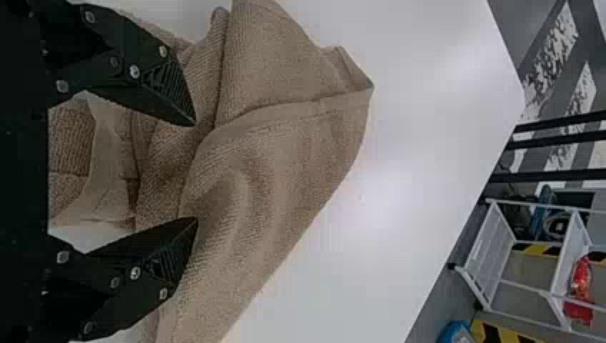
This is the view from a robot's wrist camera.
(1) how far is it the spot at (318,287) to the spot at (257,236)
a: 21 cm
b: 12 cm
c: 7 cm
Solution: b
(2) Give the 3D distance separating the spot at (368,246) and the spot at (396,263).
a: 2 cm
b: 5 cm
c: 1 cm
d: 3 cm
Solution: b
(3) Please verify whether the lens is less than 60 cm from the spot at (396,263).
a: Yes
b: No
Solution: a
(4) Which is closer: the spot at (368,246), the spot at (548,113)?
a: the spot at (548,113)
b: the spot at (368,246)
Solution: b
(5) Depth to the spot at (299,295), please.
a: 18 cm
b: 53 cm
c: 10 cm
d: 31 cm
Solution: d
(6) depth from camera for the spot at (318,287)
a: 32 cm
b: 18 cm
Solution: a
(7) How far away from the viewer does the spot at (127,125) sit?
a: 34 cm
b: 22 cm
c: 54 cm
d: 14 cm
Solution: b
